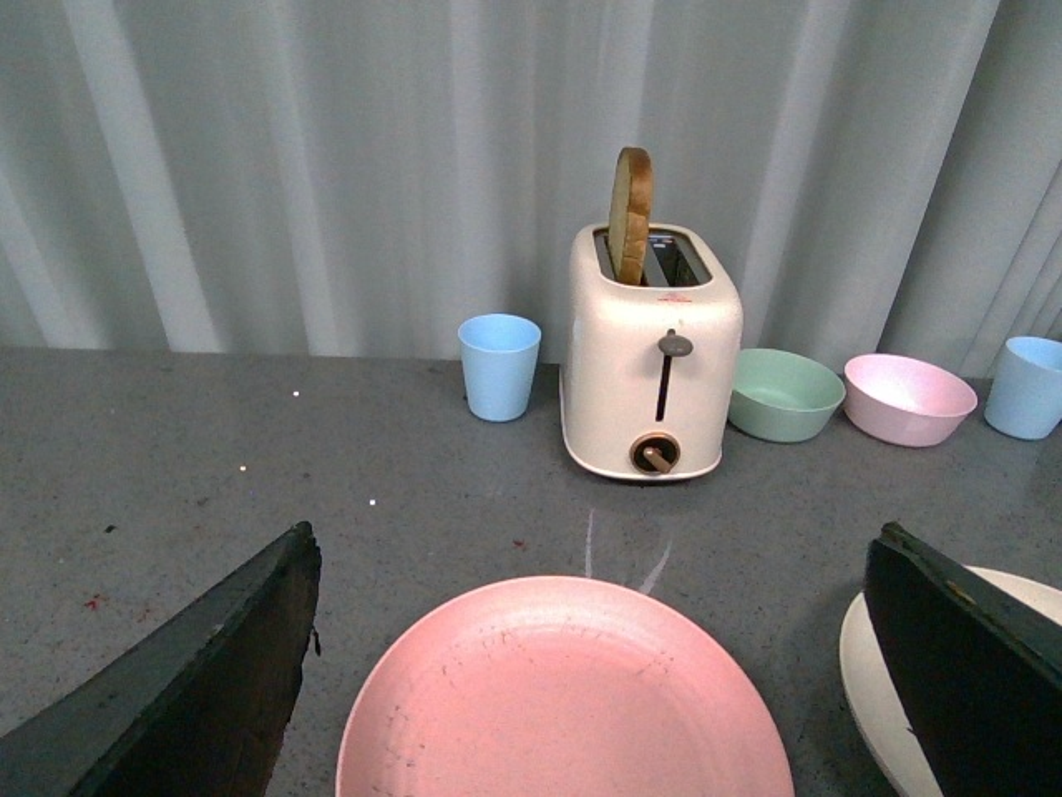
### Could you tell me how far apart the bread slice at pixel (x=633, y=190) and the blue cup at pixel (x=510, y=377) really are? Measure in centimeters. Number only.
19.5

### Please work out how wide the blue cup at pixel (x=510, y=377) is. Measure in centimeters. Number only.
6.6

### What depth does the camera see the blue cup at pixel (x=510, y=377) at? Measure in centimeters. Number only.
60.5

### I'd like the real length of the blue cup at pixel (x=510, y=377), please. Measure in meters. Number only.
0.103

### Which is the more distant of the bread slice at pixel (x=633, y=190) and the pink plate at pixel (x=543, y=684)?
bread slice

